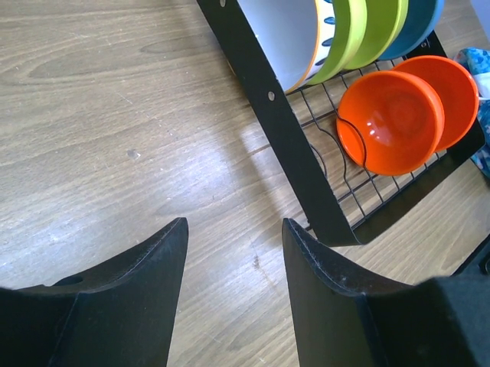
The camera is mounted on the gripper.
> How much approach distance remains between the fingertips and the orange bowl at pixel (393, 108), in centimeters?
19.2 centimeters
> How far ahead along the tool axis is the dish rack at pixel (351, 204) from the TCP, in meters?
0.130 meters
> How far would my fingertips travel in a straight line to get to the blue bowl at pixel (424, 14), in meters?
0.354 meters
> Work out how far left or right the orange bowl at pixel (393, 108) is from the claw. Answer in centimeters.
16.6 centimeters right
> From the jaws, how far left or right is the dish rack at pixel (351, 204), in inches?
5.1 inches right
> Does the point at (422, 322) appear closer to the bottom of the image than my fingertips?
yes
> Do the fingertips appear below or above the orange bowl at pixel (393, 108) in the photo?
below
